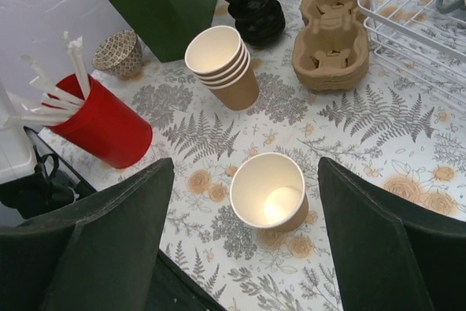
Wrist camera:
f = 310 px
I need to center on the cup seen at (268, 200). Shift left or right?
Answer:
Right
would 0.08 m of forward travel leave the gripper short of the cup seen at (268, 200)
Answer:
Yes
